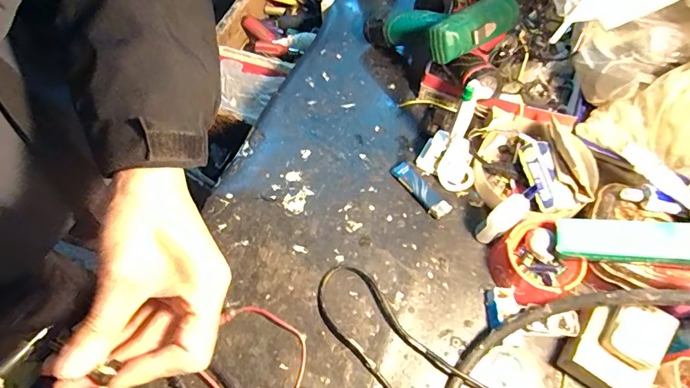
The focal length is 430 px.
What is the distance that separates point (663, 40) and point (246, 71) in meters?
0.58

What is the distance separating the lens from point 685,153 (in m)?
0.46

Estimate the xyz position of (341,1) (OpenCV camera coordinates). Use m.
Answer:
(-0.005, -0.310, 0.691)

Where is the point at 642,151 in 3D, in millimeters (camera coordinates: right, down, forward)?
(308, -44, 451)

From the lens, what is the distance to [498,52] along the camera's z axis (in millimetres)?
567

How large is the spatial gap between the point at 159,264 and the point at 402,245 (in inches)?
11.56

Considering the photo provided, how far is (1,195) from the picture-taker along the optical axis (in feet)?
1.16

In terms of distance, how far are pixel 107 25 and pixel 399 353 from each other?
383mm

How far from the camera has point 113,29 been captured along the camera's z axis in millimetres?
277

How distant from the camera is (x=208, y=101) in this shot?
1.059ft

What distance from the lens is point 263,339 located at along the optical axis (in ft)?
1.47

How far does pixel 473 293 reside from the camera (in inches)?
18.60

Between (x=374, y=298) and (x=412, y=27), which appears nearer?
(x=374, y=298)

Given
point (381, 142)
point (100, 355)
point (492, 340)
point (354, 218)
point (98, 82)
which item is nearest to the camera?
point (100, 355)

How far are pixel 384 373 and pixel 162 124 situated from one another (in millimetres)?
315

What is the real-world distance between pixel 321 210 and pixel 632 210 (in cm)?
33.4

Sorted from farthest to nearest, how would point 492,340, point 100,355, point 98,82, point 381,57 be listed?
point 381,57
point 492,340
point 98,82
point 100,355

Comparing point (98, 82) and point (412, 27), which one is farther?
point (412, 27)

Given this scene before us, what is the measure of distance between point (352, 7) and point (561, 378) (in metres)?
0.59

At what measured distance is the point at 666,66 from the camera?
471mm

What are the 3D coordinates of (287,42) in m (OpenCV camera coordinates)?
(-0.104, -0.274, 0.773)

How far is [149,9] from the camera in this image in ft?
0.94

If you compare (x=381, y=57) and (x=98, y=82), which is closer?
(x=98, y=82)
